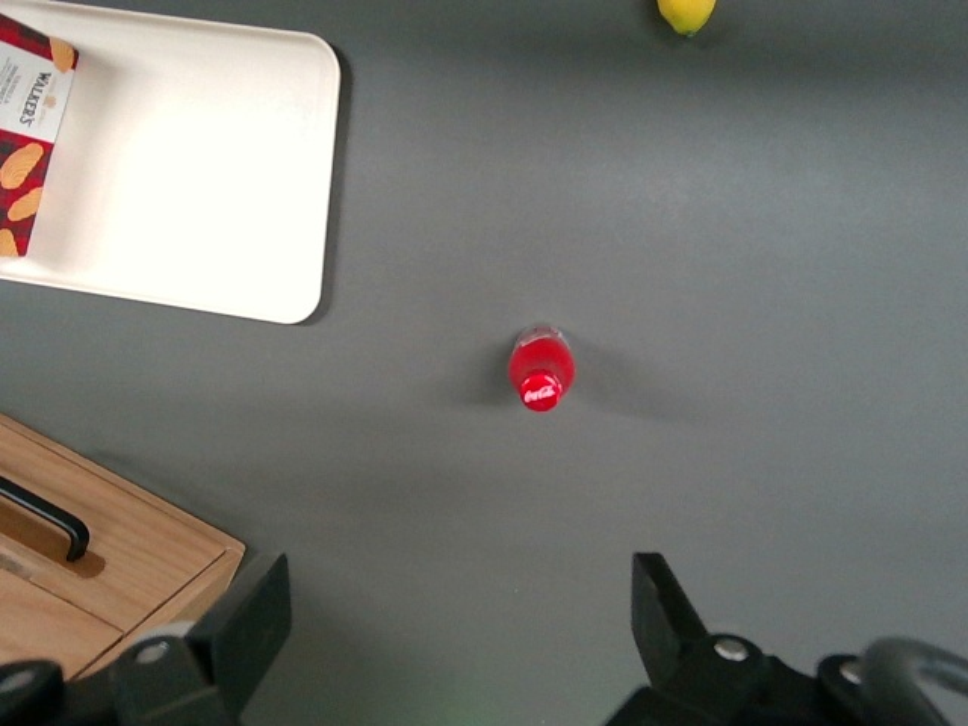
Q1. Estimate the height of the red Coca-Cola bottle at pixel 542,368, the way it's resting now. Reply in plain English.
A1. It's 7.0 inches tall.

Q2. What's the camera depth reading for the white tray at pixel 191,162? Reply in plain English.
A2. The white tray at pixel 191,162 sits about 21.6 inches away.

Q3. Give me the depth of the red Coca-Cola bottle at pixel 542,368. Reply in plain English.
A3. Maybe 15.8 inches.

